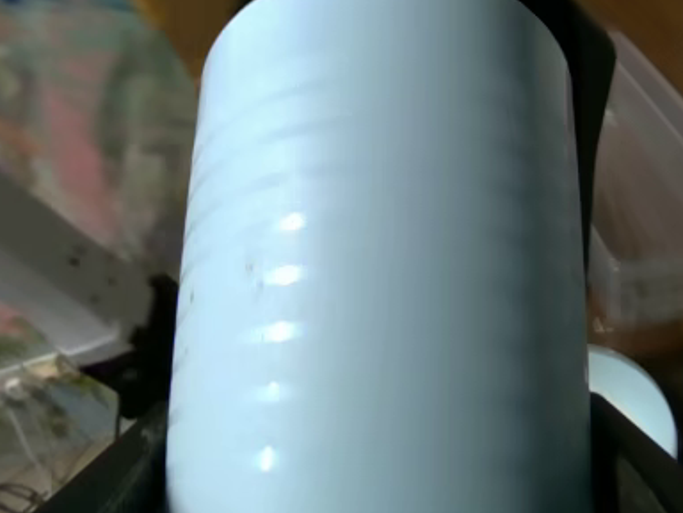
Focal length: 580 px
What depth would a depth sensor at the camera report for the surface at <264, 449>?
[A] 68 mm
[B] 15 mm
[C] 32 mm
[A] 68 mm
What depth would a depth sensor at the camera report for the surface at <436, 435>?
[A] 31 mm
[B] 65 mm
[B] 65 mm
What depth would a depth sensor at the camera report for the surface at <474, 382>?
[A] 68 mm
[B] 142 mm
[A] 68 mm
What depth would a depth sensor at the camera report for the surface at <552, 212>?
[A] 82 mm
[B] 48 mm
[A] 82 mm
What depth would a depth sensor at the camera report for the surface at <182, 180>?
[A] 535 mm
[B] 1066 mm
[B] 1066 mm
